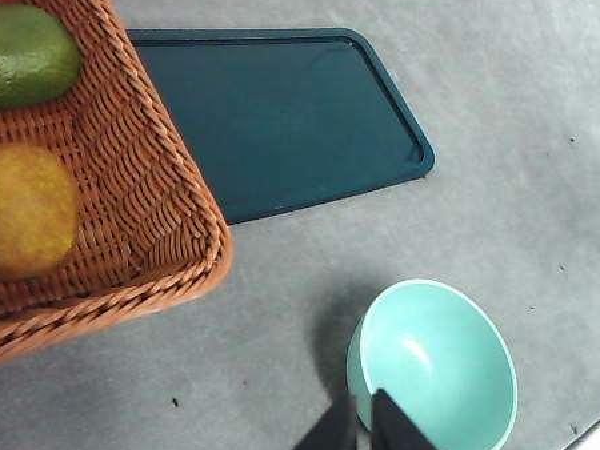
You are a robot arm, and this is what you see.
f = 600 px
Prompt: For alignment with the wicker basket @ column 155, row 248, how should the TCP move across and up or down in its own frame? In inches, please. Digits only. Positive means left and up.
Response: [4.8, -1.7]

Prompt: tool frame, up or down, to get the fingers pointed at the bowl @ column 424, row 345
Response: down

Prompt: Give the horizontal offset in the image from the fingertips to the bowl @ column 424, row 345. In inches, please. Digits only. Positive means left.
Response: -1.7

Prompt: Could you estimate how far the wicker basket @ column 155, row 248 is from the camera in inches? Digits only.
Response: 13.7

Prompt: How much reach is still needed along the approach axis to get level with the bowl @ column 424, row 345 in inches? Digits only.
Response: 11.2

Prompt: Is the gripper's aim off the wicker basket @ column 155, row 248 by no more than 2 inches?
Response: No.

